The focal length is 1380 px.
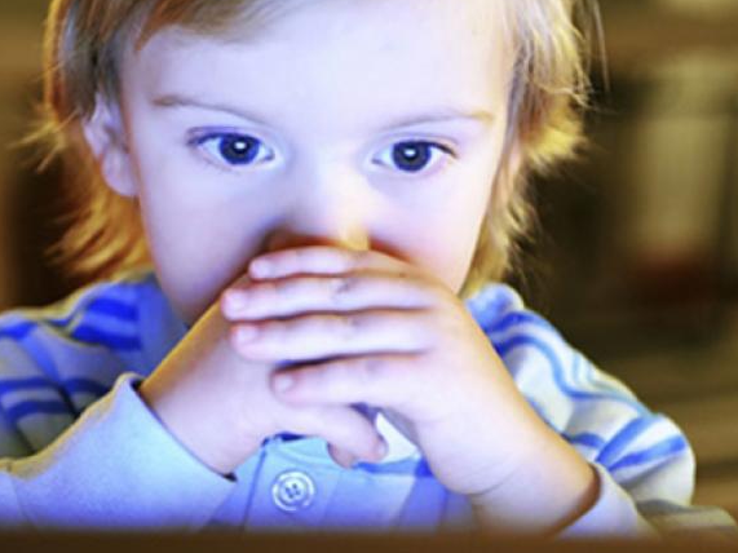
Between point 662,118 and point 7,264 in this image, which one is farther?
point 662,118

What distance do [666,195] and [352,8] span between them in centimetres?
327

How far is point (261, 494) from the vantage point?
0.57 metres

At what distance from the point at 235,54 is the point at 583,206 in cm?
283

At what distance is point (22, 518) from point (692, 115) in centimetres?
301

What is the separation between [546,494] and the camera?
0.52m

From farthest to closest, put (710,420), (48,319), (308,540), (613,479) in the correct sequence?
1. (710,420)
2. (48,319)
3. (613,479)
4. (308,540)

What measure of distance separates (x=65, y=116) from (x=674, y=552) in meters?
0.53

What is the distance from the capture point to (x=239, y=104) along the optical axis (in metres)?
0.52

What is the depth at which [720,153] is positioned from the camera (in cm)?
365

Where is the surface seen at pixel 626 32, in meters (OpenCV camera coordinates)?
(0.53, -0.50, 2.87)

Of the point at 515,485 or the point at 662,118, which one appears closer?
the point at 515,485

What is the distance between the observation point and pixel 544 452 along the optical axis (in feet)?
1.70

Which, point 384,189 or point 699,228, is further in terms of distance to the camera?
point 699,228

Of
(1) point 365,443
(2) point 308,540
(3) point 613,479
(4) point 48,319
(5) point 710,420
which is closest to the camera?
(2) point 308,540

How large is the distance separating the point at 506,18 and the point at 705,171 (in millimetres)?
3240

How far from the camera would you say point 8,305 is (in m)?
2.59

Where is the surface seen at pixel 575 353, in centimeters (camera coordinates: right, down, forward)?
(10, 4, 70)

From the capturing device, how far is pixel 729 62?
138 inches

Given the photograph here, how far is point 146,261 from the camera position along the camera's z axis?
2.52 ft

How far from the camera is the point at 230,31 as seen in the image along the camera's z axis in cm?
52

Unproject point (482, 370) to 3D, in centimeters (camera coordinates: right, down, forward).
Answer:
(4, 3, 49)

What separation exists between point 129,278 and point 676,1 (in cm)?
282
